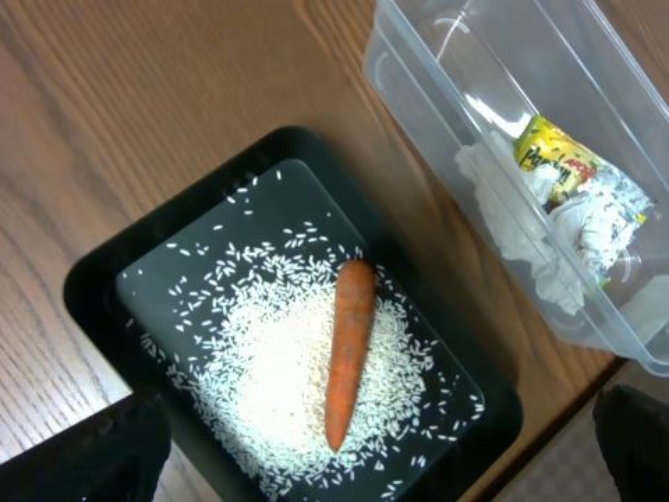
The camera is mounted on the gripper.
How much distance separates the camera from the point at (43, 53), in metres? Roughly 0.331 metres
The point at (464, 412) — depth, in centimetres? Roughly 33.9 centimetres
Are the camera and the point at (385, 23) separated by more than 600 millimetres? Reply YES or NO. NO
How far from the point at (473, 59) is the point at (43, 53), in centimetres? Roughly 32.2 centimetres
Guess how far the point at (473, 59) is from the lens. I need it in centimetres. Roughly 37.6 centimetres
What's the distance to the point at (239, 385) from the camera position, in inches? Roughly 12.6 inches
